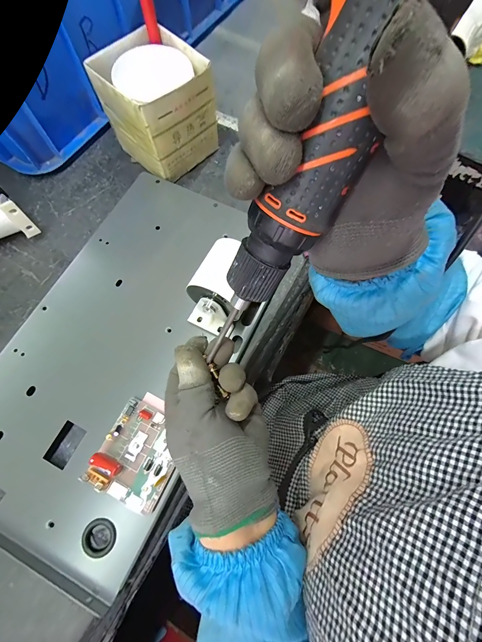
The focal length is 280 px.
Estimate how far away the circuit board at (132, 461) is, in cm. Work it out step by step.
Edge pixels: (162, 400), (109, 496)
Physical size ≈ 10.5 cm
Size in the image = sqrt((162 - 109)^2 + (496 - 400)^2) = 110 px
Distance from the camera = focal length * physical size / size in the image = 280 * 10.5 / 110 = 26.7 cm
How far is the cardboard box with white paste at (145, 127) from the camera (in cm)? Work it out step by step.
Edge pixels: (129, 33), (195, 166)
Physical size ≈ 19.9 cm
Size in the image = sqrt((195 - 129)^2 + (166 - 33)^2) = 148 px
Distance from the camera = focal length * physical size / size in the image = 280 * 19.9 / 148 = 37.6 cm
